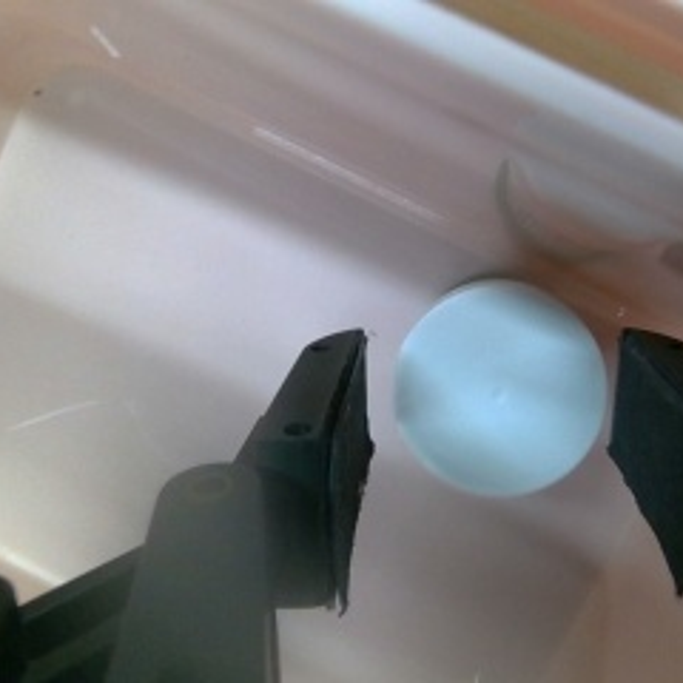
The real width of the round white cap near [499, 388] is roughly four centimetres.
From where the picture was taken, the round white cap near [499, 388] is about eleven centimetres away.
